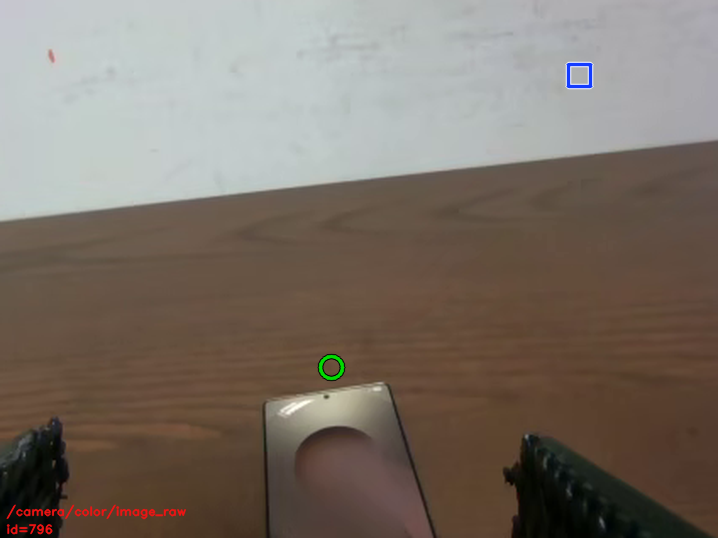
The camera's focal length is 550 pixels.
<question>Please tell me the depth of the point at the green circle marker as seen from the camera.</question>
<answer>around 14.2 inches</answer>
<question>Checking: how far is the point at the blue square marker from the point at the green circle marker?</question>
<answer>around 17.5 inches</answer>
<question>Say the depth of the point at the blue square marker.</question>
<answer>around 24.0 inches</answer>
